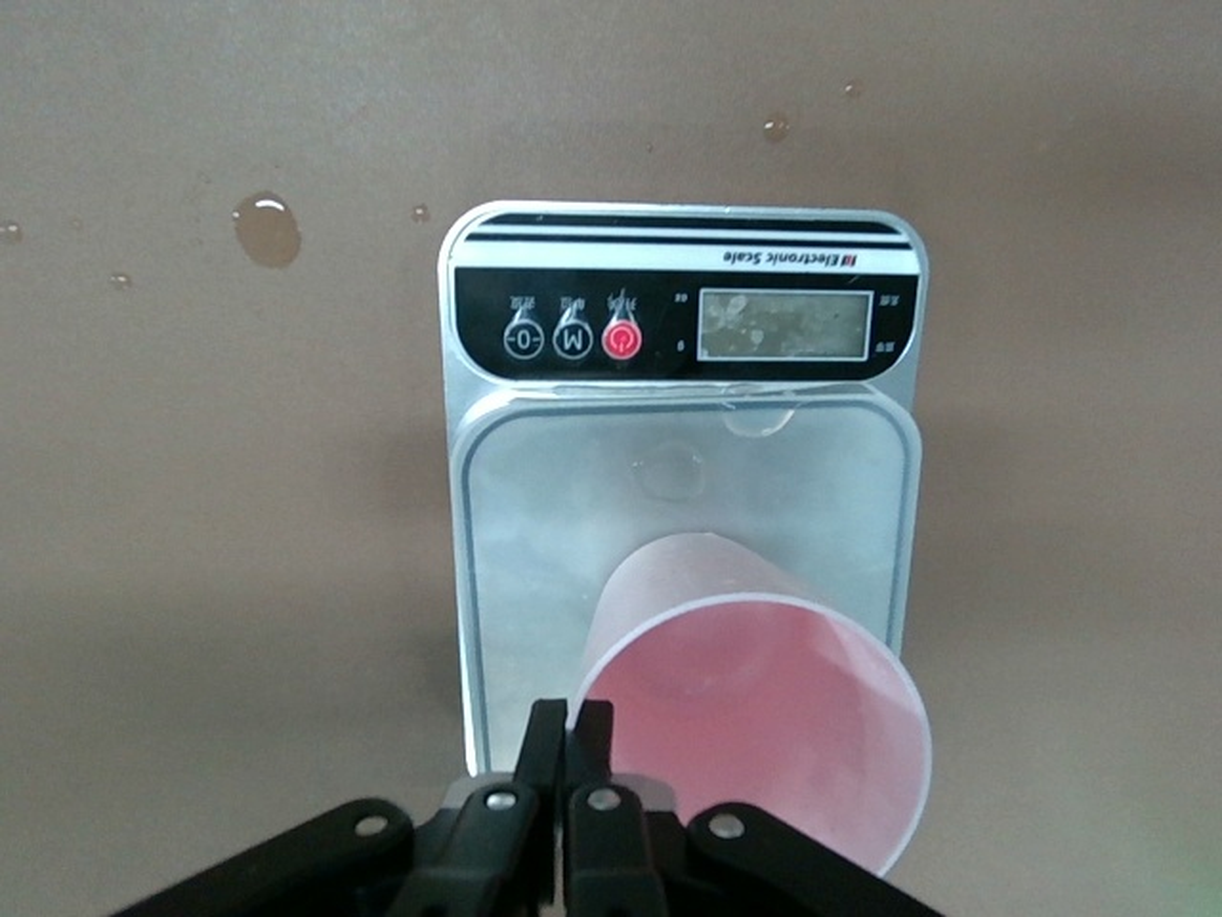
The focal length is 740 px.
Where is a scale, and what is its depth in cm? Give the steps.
Location: (663, 371)
Opposite edges: (451, 488), (915, 488)
Apparent size = 915 − 451 = 464 px
Real size ≈ 14.3 cm
Depth = focal length × real size ÷ apparent size = 740 × 14.3 ÷ 464 = 22.8 cm
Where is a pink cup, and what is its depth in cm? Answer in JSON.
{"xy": [753, 696], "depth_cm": 22.2}
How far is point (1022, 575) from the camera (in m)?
0.283
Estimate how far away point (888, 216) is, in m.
0.222
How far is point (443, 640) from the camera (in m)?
0.267
